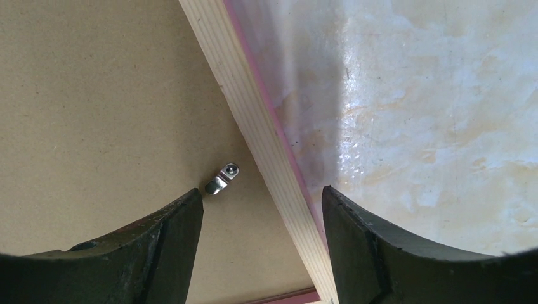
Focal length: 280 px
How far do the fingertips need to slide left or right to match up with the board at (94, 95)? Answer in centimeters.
left by 8.4 centimeters

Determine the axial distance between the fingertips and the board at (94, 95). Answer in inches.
1.2 inches

